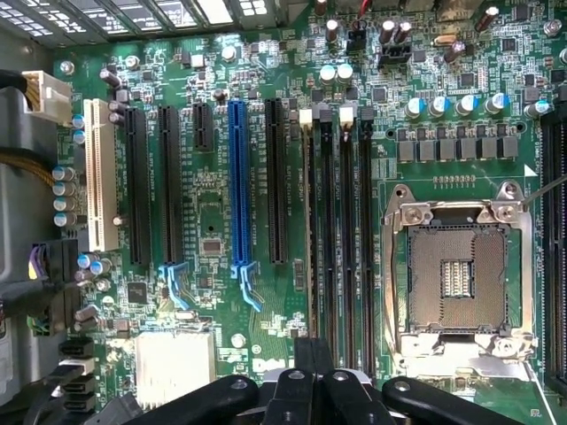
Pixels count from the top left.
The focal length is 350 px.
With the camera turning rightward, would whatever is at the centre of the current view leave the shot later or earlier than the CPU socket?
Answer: earlier
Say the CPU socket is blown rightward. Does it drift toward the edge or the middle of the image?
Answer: the edge
